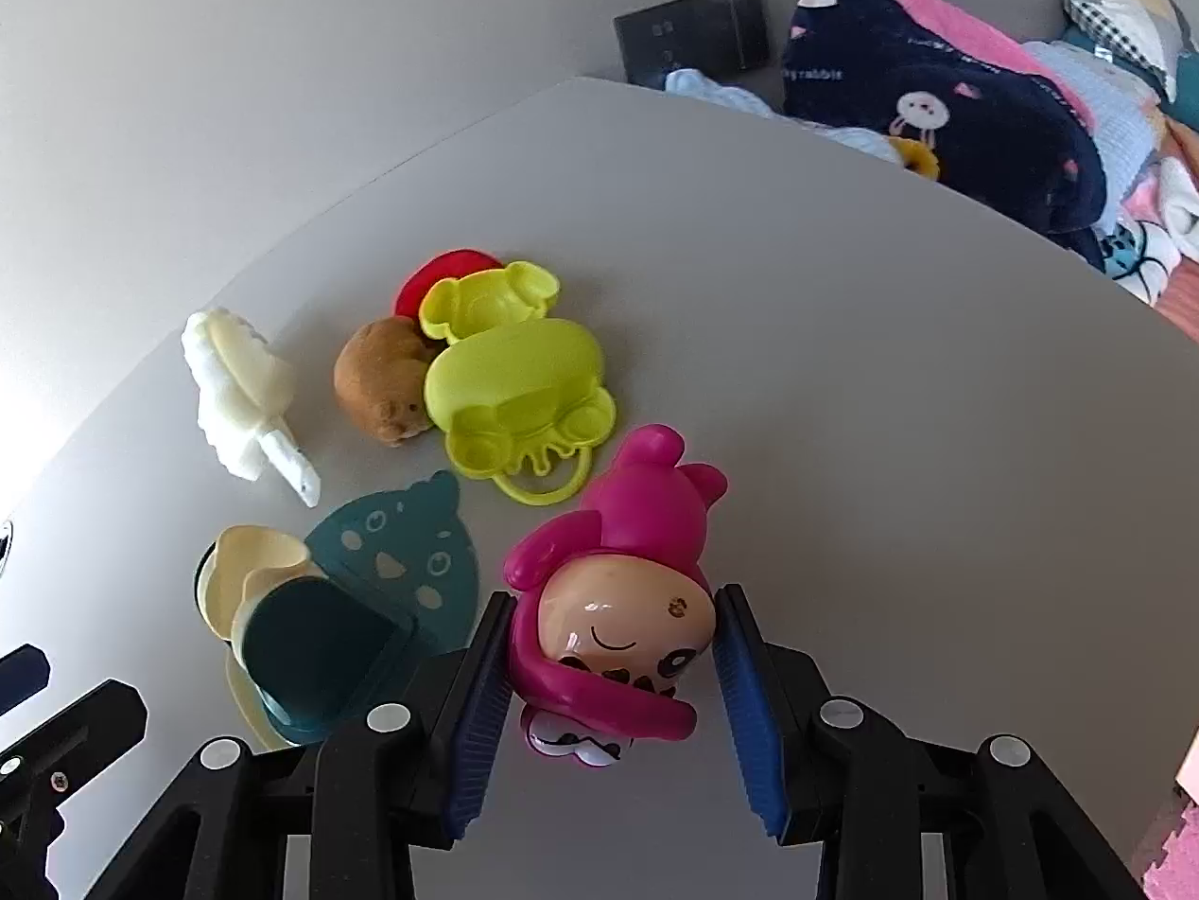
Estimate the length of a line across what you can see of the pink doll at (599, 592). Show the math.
Actual span ≈ 3.8 cm
Endpoints: (509, 585), (711, 602)
Span in pixels = sqrt((711 - 509)^2 + (602 - 585)^2) = 203 px
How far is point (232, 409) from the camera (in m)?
0.179
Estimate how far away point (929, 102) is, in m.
0.328
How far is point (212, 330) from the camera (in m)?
0.192
